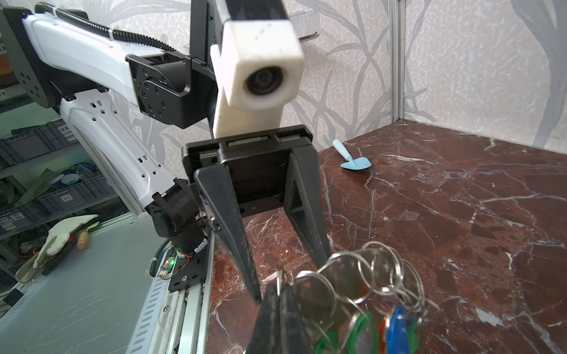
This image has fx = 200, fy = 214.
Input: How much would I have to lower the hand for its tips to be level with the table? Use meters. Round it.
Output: Around 0.21 meters
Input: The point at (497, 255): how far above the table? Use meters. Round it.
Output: Around 0.00 meters
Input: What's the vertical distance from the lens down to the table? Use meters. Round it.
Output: Around 0.29 meters
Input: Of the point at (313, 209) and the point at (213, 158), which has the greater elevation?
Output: The point at (213, 158)
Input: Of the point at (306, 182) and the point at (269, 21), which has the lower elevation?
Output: The point at (306, 182)
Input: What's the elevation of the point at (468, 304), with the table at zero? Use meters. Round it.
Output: Around 0.00 meters
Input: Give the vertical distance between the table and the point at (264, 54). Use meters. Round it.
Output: Around 0.29 meters
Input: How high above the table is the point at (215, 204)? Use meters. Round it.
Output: Around 0.23 meters
